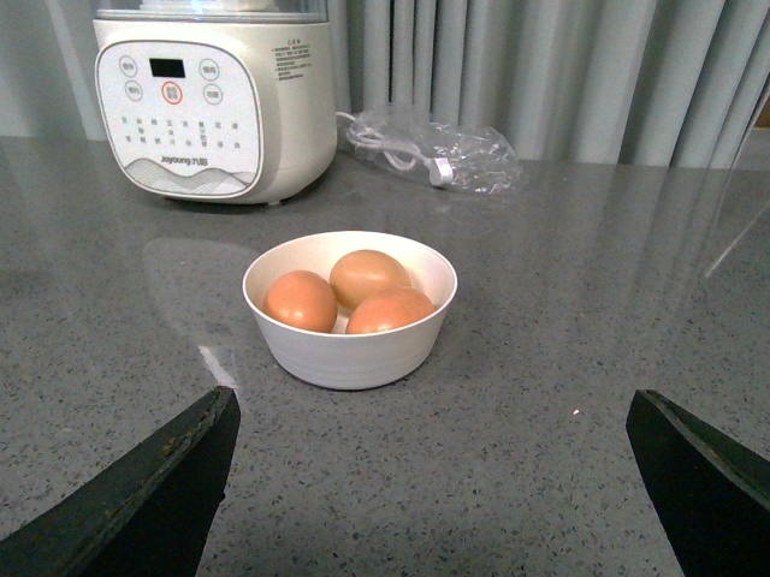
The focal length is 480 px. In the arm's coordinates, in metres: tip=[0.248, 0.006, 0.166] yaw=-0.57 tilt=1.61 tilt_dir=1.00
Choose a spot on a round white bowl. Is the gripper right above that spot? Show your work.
Round white bowl: at (335, 360)
Where the gripper would land: below the image
Offset right in the image: about -0.033 m
Offset up in the image: about 0.113 m
Image right, in the arm's axes = (cos(yaw), sin(yaw)) = (cos(-0.57), sin(-0.57)) = (0.842, -0.540)
Image up, in the arm's axes = (-sin(yaw), cos(yaw)) = (0.540, 0.842)
Move = offset right * image right + offset up * image up = -0.033 * (0.842, -0.540) + 0.113 * (0.540, 0.842) = (0.033, 0.113) m
Target = tip + move = (0.248, 0.006) + (0.033, 0.113) = (0.281, 0.119) m
Length of the move = sqrt(0.033^2 + 0.113^2) = 0.118 m
Lined up (within 0.02 m)? 0.118 >= 0.02, so no
